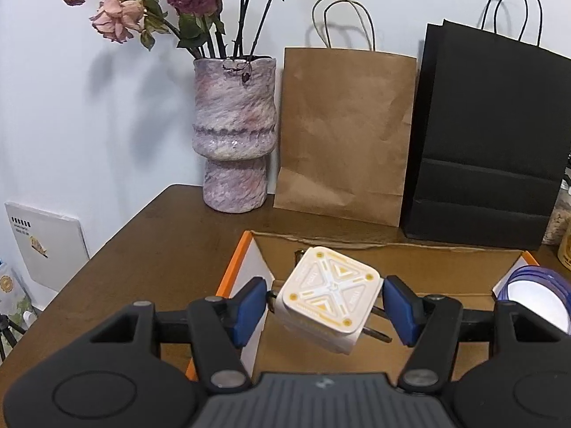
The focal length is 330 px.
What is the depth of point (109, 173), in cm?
63.5
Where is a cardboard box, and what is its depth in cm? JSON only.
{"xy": [469, 274], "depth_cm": 36.2}
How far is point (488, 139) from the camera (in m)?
0.433
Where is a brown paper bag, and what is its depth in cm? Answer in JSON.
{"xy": [346, 102], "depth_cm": 48.1}
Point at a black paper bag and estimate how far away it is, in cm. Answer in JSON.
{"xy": [495, 106], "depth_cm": 41.4}
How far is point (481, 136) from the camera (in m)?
0.433
